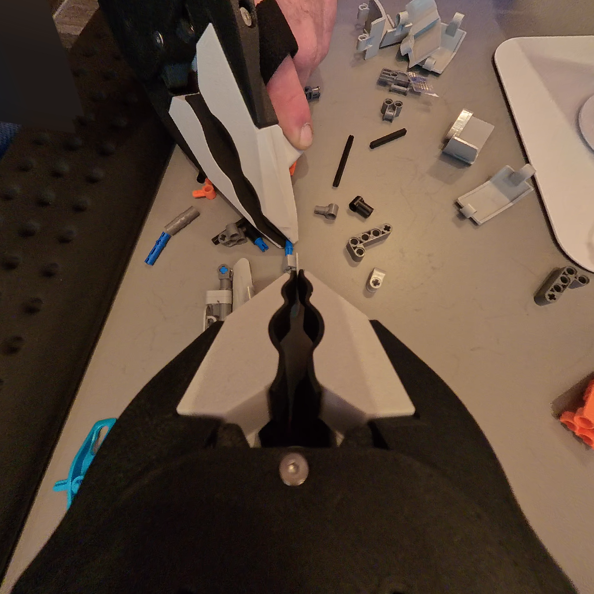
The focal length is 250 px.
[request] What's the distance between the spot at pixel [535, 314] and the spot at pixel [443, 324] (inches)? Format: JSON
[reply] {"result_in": 2.3}
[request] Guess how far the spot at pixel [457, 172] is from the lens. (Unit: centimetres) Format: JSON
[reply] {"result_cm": 18.6}
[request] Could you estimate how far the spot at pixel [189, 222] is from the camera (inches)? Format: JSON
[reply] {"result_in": 6.8}
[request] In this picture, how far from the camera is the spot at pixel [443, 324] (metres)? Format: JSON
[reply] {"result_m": 0.154}
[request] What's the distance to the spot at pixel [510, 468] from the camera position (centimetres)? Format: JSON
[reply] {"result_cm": 13.2}
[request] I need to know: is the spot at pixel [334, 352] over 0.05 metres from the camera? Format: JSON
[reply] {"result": true}
